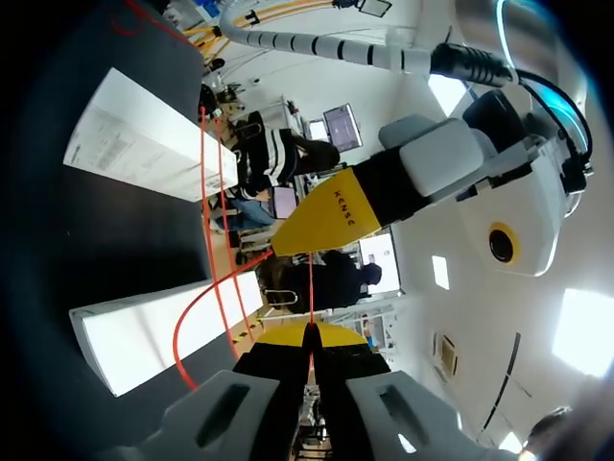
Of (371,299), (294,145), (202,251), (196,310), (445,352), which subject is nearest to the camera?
(196,310)

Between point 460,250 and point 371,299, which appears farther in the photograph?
point 371,299

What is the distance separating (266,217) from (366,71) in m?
2.706

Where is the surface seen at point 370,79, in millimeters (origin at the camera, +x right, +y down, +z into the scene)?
(919, -2446, 2383)

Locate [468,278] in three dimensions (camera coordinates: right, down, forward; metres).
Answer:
(2.200, 0.601, 2.175)

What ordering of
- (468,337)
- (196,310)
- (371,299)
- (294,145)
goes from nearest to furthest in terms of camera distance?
(196,310)
(294,145)
(468,337)
(371,299)

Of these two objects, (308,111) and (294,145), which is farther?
(308,111)

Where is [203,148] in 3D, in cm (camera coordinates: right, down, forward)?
(-14.8, -11.9, 23.0)

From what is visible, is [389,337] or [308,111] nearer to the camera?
[308,111]

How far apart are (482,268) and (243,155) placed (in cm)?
275.9

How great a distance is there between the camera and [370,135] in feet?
14.411

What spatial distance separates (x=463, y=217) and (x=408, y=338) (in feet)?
10.692

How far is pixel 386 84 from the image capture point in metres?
2.531

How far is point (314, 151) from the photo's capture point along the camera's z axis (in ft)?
3.476

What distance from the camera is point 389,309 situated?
4189mm

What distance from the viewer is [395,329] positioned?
4.059m

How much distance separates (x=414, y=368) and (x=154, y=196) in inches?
225.64

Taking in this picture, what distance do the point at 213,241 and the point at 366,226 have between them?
1.663 meters

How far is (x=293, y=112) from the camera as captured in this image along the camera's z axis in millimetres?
1960

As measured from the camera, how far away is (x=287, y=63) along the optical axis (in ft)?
6.159

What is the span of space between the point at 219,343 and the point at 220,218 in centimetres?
136.5

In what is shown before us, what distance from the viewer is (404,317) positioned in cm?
408.1

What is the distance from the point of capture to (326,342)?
0.078 meters
